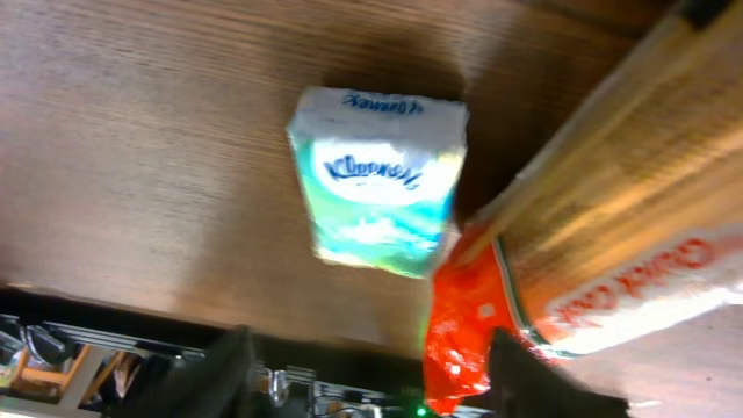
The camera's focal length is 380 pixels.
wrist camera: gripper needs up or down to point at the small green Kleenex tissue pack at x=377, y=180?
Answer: up
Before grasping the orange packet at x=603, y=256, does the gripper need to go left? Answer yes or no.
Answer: no
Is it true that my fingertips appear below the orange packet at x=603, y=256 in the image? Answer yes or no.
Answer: yes
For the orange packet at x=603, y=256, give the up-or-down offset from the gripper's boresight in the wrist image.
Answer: up: 2.0 cm
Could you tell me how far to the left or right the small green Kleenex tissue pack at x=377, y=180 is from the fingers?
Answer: right: 0.3 cm
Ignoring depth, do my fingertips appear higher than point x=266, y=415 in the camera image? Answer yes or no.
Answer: yes
